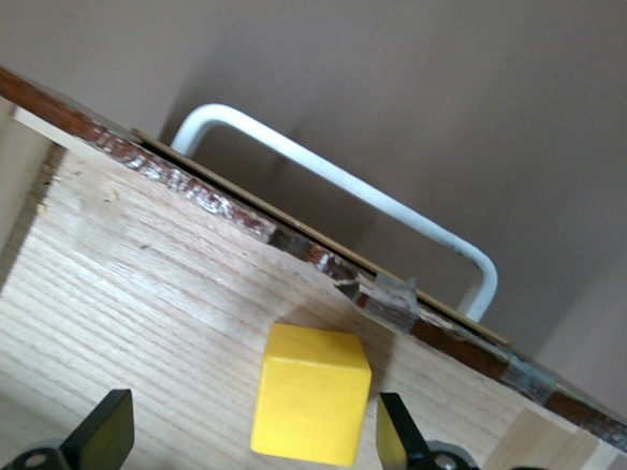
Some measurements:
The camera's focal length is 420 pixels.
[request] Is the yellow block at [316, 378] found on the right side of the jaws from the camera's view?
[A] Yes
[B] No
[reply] A
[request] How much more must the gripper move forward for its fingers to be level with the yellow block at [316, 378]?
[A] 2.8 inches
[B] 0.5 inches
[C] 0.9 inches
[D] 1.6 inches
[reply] C
